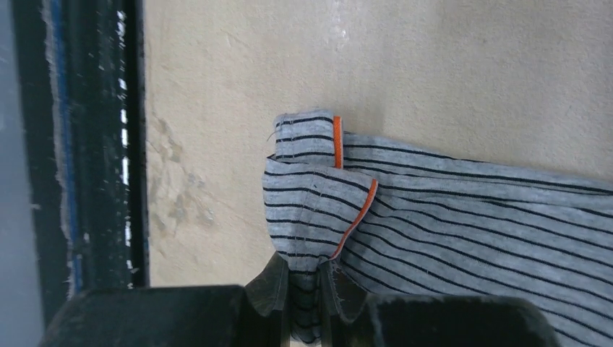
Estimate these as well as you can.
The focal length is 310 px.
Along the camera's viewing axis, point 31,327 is 0.29m out.
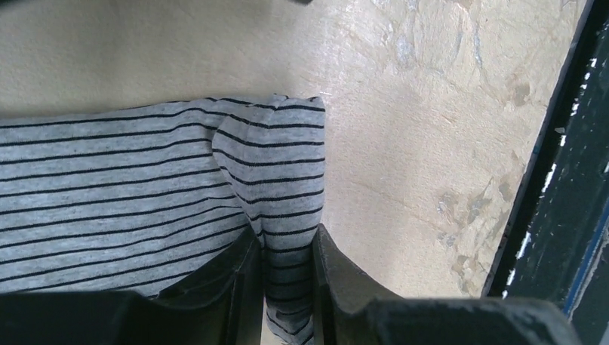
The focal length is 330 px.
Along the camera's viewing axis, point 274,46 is 0.14m out.
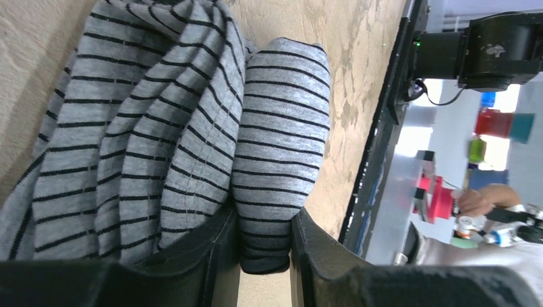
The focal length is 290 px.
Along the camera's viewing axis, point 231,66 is 0.10m out.
